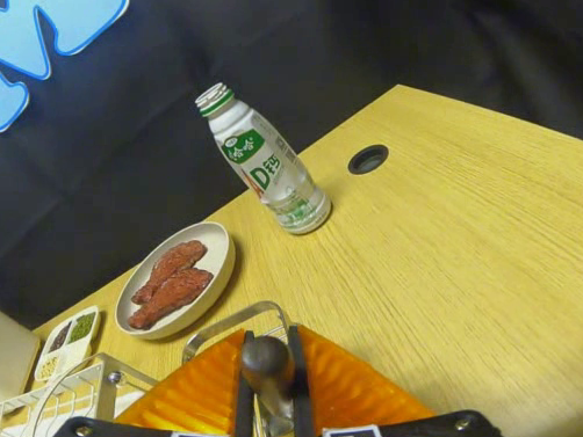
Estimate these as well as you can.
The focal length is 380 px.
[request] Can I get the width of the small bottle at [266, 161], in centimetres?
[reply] 6.3cm.
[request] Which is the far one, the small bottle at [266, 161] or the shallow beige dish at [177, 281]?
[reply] The shallow beige dish.
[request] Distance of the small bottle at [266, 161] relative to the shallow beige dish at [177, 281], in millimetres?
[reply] 212mm.
